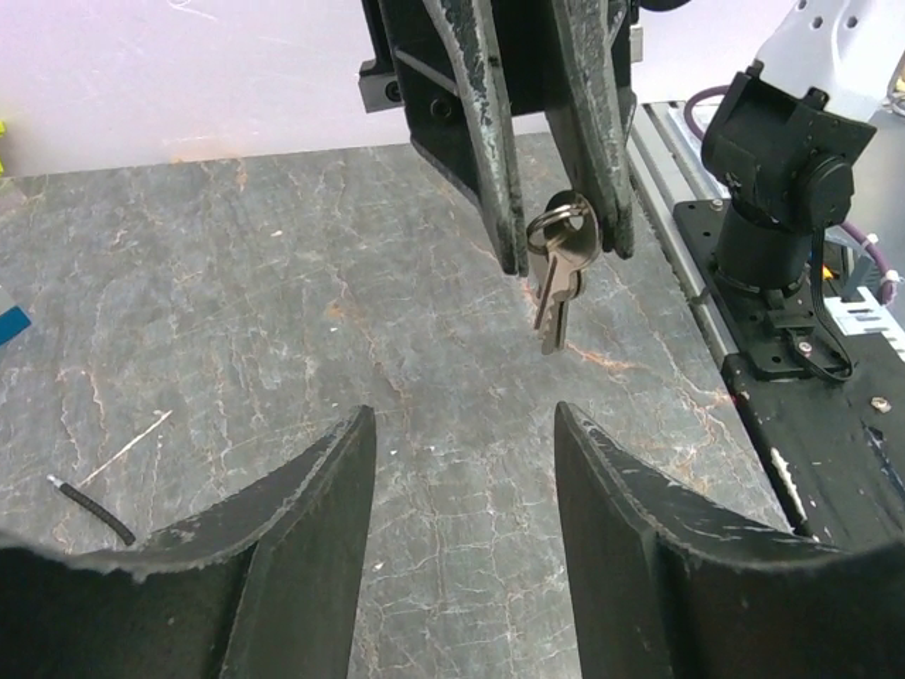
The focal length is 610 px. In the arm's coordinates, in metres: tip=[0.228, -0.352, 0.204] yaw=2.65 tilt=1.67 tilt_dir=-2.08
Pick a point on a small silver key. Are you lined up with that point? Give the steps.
Small silver key: at (564, 244)
Going straight down, the gripper lands at: (510, 674)
Offset right in the picture ~ 0.025 m
Offset up in the picture ~ 0.001 m
Picture right, in the arm's axes = (cos(yaw), sin(yaw)) = (cos(2.65), sin(2.65)) = (-0.882, 0.472)
Picture up, in the arm's axes = (-sin(yaw), cos(yaw)) = (-0.472, -0.882)
Move = offset right * picture right + offset up * picture up = 0.025 * (-0.882, 0.472) + 0.001 * (-0.472, -0.882) = (-0.023, 0.011) m
Goal = tip + move = (0.228, -0.352) + (-0.023, 0.011) = (0.205, -0.341) m
Distance to move = sqrt((-0.023)**2 + 0.011**2) = 0.025 m
Lined up (within 0.02 m)? 0.025 >= 0.02, so no
